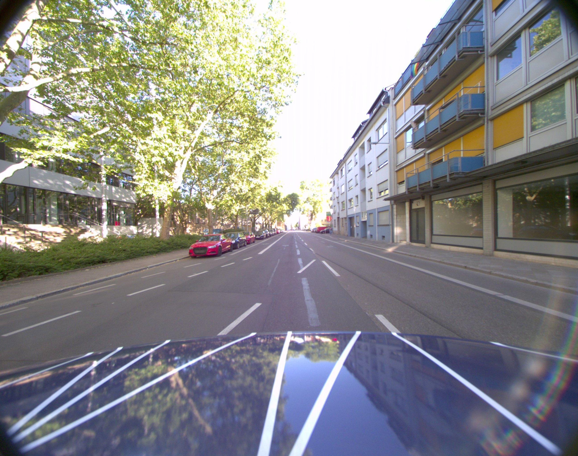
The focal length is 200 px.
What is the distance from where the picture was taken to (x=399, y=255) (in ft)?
39.9

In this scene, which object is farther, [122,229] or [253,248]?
[122,229]

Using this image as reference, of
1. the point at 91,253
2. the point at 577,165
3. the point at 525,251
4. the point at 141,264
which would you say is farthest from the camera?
the point at 141,264

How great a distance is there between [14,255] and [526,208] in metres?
25.4

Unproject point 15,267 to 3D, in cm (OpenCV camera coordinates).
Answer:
(-870, 119, 644)

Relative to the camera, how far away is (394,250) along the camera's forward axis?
1350 cm

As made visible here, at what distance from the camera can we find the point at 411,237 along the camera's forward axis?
48.9 feet

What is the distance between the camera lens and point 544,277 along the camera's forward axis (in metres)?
5.95

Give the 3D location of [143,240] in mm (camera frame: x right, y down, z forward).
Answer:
(-10069, 696, 13914)

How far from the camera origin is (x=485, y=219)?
359 inches

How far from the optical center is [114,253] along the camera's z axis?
10.5 meters

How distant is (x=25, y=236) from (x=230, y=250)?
11.1 m

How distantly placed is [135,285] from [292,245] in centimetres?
1366

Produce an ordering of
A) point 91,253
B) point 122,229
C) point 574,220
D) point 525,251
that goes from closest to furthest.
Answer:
point 525,251
point 91,253
point 574,220
point 122,229

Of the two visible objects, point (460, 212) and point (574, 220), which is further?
point (574, 220)

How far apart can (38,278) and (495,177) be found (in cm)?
1794

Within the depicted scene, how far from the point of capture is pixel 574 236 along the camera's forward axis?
575 inches

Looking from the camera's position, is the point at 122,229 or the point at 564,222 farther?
the point at 122,229

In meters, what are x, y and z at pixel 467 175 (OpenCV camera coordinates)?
(7.82, -2.42, 8.96)

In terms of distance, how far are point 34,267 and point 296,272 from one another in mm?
8975

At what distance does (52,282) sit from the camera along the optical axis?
6.91 metres

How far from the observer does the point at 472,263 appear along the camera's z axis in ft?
27.0

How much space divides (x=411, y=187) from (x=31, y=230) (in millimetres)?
24375
